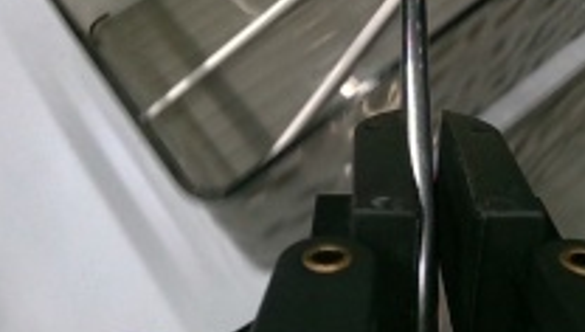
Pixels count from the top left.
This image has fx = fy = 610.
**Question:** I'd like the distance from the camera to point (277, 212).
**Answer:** 18.5 centimeters from the camera.

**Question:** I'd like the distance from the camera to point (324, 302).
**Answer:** 6.3 centimeters from the camera.

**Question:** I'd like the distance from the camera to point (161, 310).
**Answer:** 22.9 centimeters from the camera.

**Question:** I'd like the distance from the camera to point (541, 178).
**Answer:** 22.0 centimeters from the camera.

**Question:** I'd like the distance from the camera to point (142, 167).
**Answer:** 25.6 centimeters from the camera.

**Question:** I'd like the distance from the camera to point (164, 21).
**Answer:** 28.5 centimeters from the camera.

